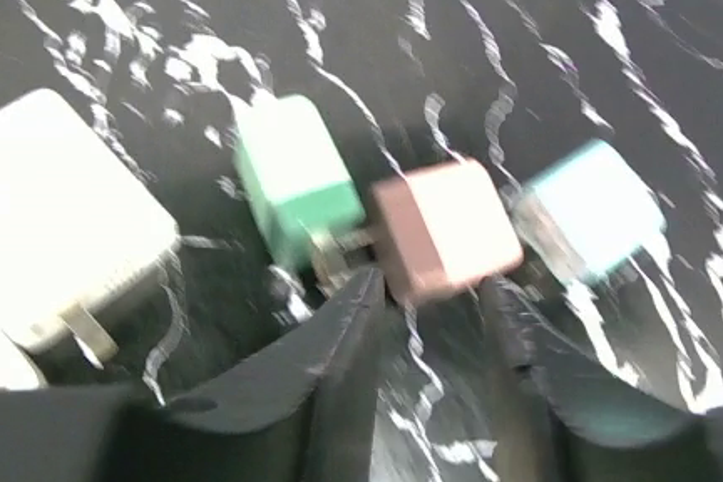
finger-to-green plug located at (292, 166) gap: 8 centimetres
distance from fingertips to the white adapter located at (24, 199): 12 centimetres
